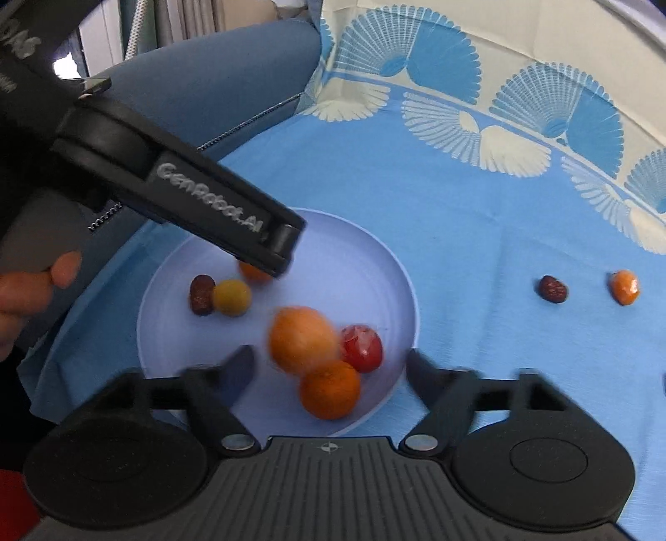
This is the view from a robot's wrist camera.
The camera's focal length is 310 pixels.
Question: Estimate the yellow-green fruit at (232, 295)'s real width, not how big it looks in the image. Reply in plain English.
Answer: It's about 2.9 centimetres across.

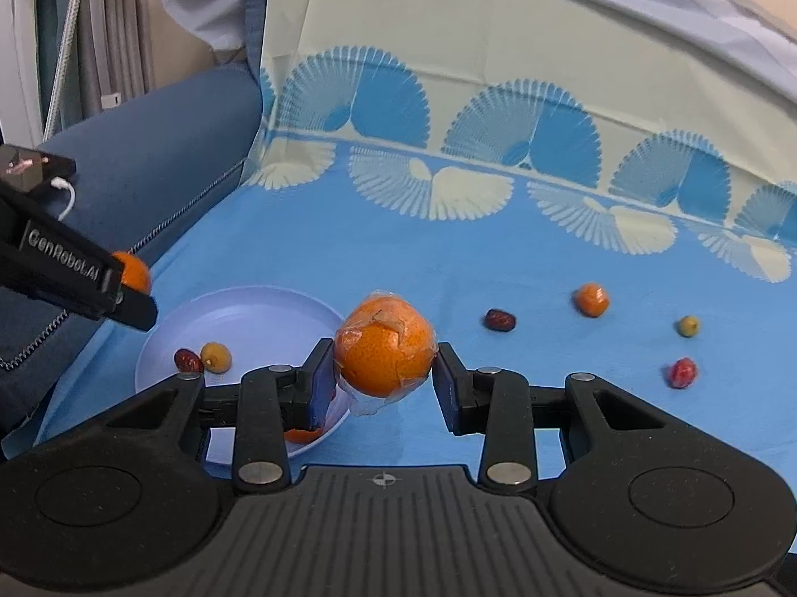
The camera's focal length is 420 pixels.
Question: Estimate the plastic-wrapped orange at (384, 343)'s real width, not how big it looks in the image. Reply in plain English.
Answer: It's about 3.1 centimetres across.

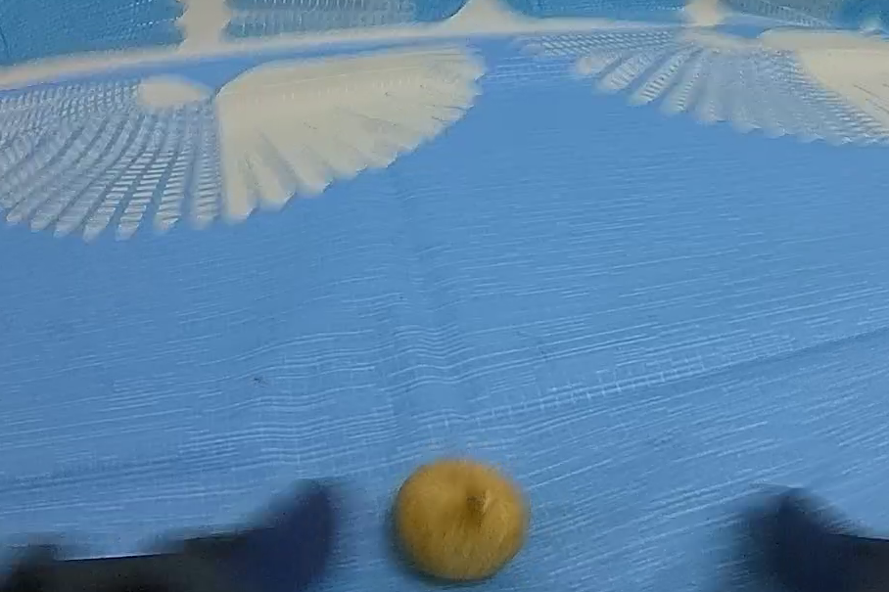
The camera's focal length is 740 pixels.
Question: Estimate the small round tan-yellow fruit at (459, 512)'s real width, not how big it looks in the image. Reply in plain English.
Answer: It's about 2.6 centimetres across.

